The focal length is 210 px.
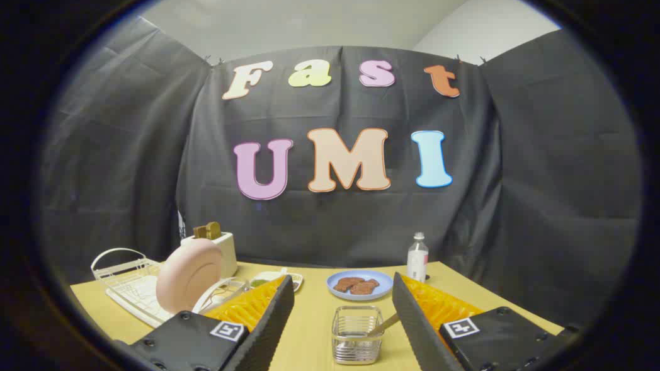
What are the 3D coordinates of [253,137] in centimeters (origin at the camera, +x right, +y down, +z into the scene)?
(-38.1, -27.4, 95.2)

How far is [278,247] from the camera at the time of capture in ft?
2.887

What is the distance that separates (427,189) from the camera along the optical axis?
825 mm

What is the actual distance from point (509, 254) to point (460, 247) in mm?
263

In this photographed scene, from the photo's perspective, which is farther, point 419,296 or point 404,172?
point 404,172

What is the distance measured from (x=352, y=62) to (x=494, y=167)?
98.1 centimetres

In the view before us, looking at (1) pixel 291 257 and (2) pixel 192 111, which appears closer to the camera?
(1) pixel 291 257

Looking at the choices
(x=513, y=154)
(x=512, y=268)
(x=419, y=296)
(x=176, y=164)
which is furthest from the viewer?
(x=176, y=164)

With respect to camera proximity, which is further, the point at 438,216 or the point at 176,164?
the point at 176,164

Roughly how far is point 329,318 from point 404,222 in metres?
0.574

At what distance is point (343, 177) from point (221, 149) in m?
0.643

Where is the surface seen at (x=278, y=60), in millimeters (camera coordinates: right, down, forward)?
(-337, -888, 1018)

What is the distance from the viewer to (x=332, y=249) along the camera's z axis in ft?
2.801

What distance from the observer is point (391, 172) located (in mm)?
872

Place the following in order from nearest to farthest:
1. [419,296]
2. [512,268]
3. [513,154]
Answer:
[419,296] → [512,268] → [513,154]

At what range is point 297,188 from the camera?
90.3 cm

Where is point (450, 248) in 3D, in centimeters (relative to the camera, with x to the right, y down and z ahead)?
(52.2, 31.0, 74.9)

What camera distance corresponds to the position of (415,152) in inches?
34.16

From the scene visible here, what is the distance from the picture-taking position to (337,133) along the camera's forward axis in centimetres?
91.9

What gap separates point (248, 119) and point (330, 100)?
43.1 centimetres

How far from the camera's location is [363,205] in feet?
2.827

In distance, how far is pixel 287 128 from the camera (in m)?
0.944

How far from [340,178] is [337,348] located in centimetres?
75.0
